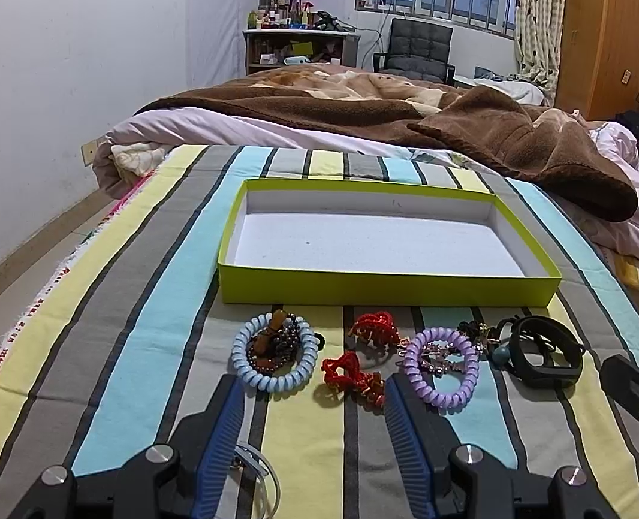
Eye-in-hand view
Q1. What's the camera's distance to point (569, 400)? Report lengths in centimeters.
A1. 20.1cm

